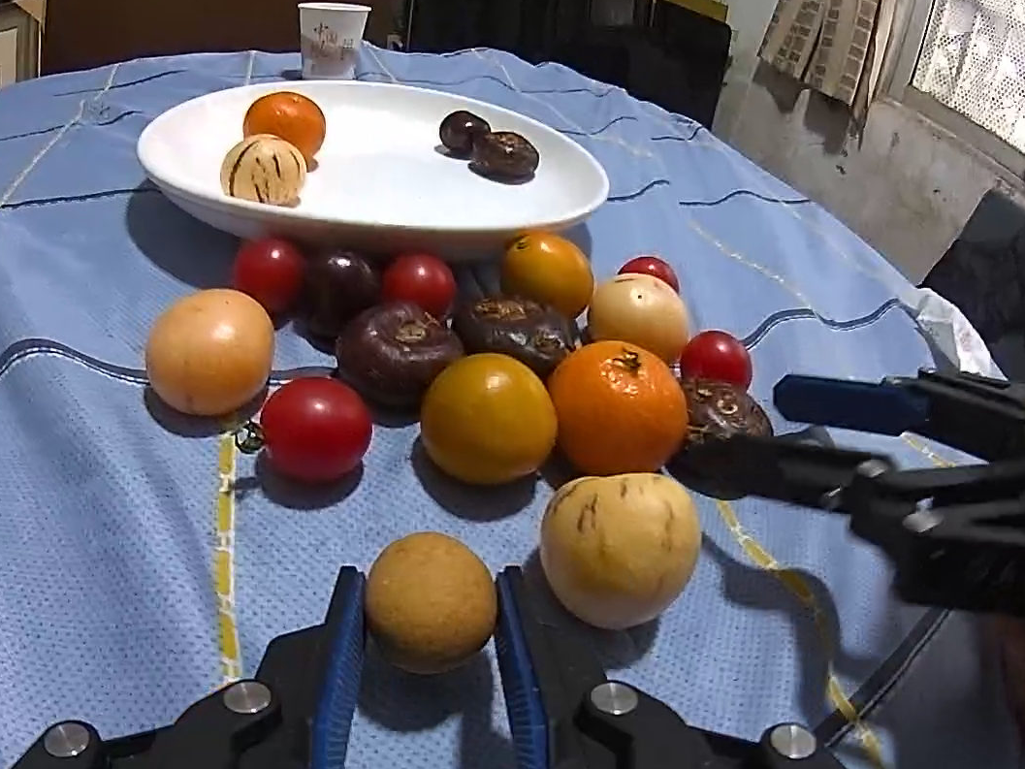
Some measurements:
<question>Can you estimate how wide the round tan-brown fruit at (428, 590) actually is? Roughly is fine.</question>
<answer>24 mm</answer>
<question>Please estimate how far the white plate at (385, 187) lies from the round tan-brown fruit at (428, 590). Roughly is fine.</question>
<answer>258 mm</answer>
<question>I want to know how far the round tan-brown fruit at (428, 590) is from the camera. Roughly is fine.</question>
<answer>107 mm</answer>
